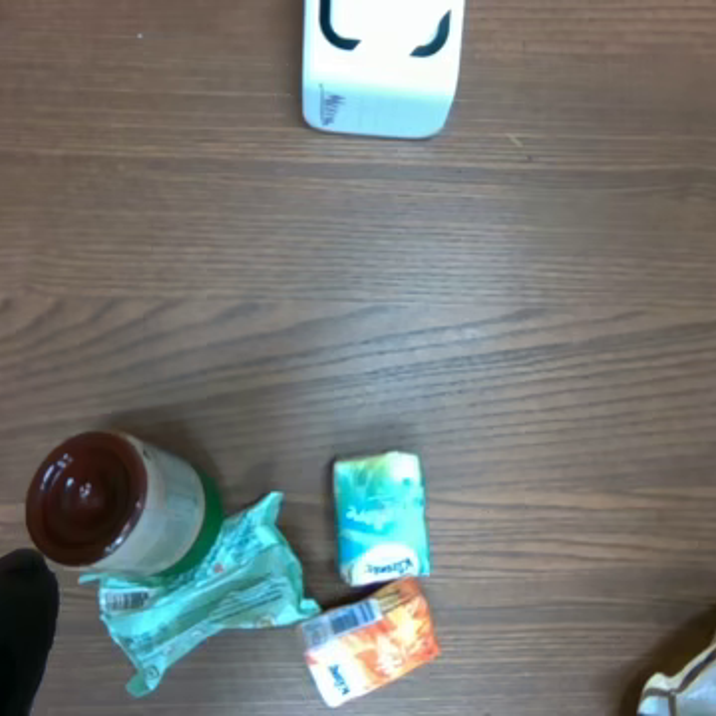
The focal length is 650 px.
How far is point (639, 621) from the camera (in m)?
0.425
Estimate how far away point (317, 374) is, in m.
0.408
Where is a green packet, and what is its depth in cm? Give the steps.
Pixel: (241, 593)
Edge pixels: (112, 636), (295, 556)
Apparent span = √((295 - 112)² + (636 - 556)²) = 200 px
True span ≈ 10.8 cm
Depth = focal length · true span / apparent span = 650 · 10.8 / 200 = 35.1 cm
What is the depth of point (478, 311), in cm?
42.4
